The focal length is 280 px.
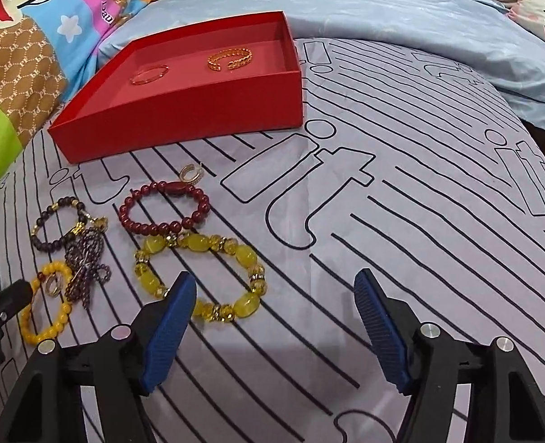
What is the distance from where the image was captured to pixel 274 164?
0.197 meters

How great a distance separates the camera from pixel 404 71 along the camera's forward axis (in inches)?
10.67

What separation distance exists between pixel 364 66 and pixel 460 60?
0.191m

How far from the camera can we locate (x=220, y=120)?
206 millimetres

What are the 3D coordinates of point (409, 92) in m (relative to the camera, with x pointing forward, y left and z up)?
(0.242, -0.142, 0.132)

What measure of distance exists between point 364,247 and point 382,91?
18.2cm

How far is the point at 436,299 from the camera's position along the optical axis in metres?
0.129

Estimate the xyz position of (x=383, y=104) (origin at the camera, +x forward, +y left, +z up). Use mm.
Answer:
(230, -104, 109)

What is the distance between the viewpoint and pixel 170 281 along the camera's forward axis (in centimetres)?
15.5

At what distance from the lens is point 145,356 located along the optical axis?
69 millimetres

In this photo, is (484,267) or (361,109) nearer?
(484,267)

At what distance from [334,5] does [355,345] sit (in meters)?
0.510

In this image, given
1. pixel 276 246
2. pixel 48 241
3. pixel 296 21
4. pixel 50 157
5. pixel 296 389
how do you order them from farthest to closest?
pixel 296 21 > pixel 50 157 > pixel 48 241 > pixel 276 246 > pixel 296 389

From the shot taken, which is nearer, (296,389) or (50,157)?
(296,389)

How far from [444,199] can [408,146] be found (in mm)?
56

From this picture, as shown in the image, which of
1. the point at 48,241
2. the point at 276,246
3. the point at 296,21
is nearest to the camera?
the point at 276,246

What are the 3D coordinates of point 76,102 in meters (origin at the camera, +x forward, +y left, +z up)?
(0.230, 0.217, 0.126)

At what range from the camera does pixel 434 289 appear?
13.2 cm

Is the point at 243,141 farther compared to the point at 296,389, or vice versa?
the point at 243,141

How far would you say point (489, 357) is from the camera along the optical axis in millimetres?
59

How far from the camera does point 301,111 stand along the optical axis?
0.203 meters

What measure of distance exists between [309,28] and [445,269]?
1.220 feet

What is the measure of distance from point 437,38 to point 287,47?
9.54 inches
